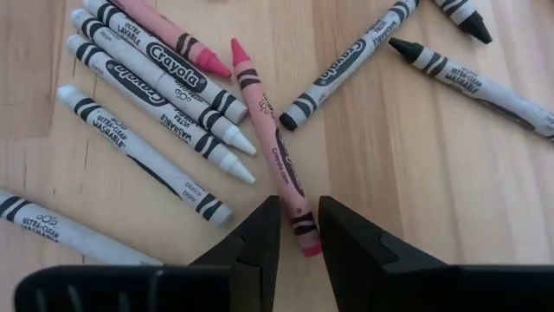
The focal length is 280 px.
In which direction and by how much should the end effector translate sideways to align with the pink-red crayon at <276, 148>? 1.0 centimeters to the left, more or less.
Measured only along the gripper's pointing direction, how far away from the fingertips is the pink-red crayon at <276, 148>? Around 0.9 centimeters forward.
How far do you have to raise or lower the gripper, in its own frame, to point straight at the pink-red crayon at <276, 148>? Nudge it 2.0 centimeters up.
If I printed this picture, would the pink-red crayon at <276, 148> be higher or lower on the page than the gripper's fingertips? The pink-red crayon at <276, 148> is higher in the picture.
